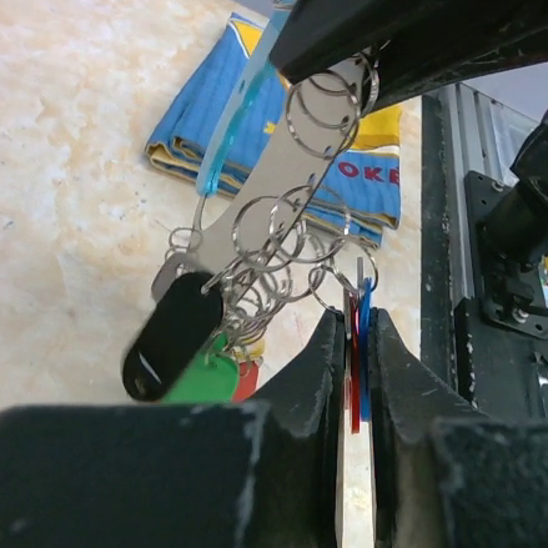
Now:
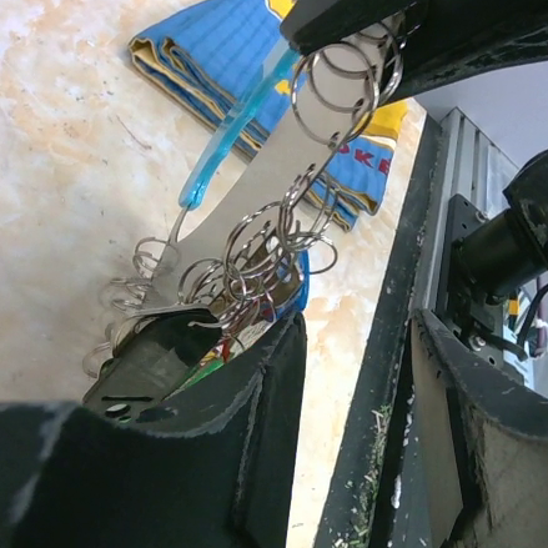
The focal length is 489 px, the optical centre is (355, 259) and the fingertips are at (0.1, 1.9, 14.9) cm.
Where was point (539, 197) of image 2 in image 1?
[546, 173]
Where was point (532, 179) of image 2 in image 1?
[535, 156]
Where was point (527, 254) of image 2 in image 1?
out of view
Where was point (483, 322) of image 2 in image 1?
[522, 294]
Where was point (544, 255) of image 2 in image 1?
out of view
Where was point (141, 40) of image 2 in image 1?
[154, 144]
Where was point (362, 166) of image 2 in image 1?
[374, 184]
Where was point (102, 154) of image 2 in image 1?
[155, 259]
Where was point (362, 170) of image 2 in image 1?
[375, 190]
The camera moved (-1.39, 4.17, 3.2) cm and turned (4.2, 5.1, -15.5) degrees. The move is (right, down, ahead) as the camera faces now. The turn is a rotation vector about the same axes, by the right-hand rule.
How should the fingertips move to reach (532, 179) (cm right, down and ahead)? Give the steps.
Match in image 1: (535, 156)
Lens distortion: small
Without the rotation = (535, 156) rotated by (-4.2, -5.1, 15.5) degrees = (501, 239)
Parallax in y = 239 − 179 = 60 px
Pixels from centre = 239 − 259 = -20 px
Depth = (focal length × move down − pixels from centre × move ahead) / parallax = (489 × 4.17 − (-20) × 3.2) / 60 = (2039.13 − (-64)) / 60 = 2103.13 / 60 = 35.1 cm
Right of the camera = (x − centre x) × depth / focal length = (532 − 355) × 35.1 / 489 = 12.7 cm
Down from the camera = (y − centre y) × depth / focal length = (179 − 259) × 35.1 / 489 = -5.7 cm
From the fingertips = (right, down, depth) − fingertips = (12.7, -5.7, 35.1) − (0.1, 1.9, 14.9) = (12.6, -7.6, 20.2) cm
If I closed now, would that point be between the fingertips? no
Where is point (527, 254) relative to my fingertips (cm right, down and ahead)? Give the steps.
Match in image 1: out of view, so can't triangulate
Depth by eye ≈ 38.1 cm
Right of the camera = (x − centre x) × depth / focal length = (527 − 355) × 38.1 / 489 = 13.4 cm
Down from the camera = (y − centre y) × depth / focal length = (254 − 259) × 38.1 / 489 = -0.4 cm
From the fingertips = (right, down, depth) − fingertips = (13.4, -0.4, 38.1) − (0.1, 1.9, 14.9) = (13.3, -2.3, 23.2) cm
If I closed now, would that point be between the fingertips? no
